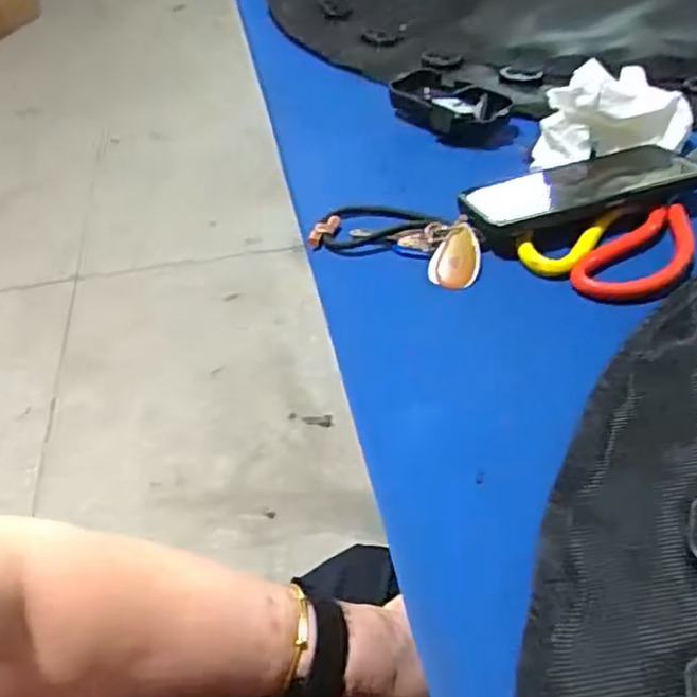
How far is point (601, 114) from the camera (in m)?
0.527
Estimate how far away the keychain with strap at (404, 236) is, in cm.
49.6
